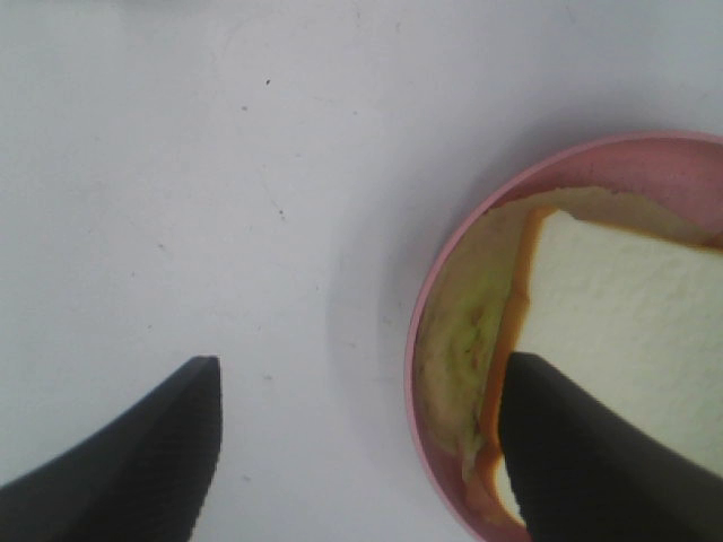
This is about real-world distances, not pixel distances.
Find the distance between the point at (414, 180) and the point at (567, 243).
8.0 cm
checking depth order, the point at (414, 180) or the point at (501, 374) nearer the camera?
the point at (501, 374)
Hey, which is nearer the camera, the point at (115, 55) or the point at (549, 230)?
the point at (549, 230)
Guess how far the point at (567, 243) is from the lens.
21.9 cm
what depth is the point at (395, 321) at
27.6 cm
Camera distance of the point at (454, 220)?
27.0 cm
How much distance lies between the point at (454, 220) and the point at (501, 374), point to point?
7.7 cm
